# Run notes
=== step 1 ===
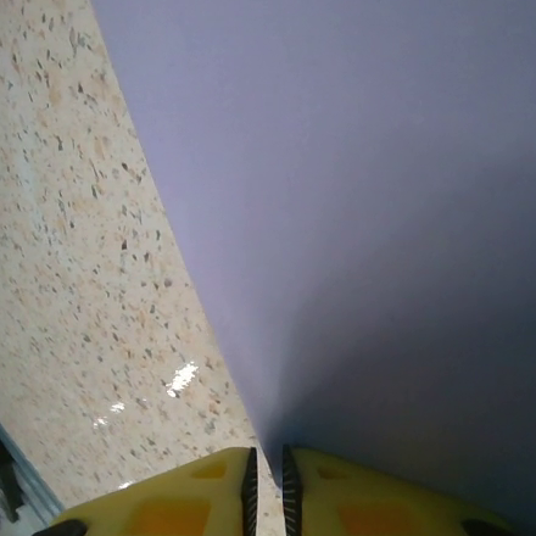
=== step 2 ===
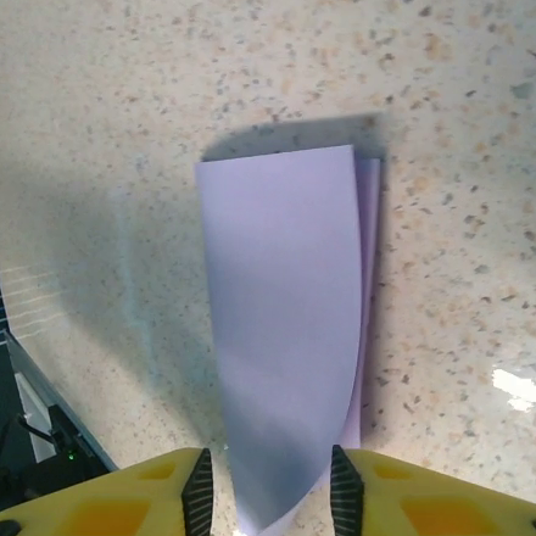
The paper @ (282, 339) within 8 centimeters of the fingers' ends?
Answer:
No
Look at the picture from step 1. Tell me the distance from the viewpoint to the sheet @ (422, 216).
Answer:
About 6.2 centimeters
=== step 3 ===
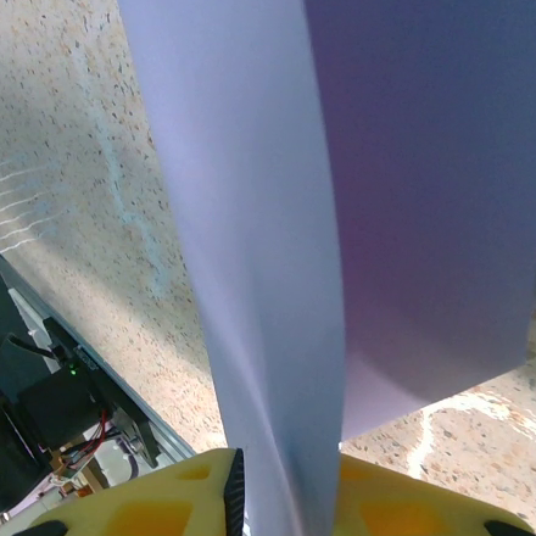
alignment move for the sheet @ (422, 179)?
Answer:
Right 2.1 centimeters / up 5.6 centimeters
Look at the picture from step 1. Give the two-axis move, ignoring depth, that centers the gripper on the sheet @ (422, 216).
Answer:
Right 1.9 centimeters / up 5.4 centimeters
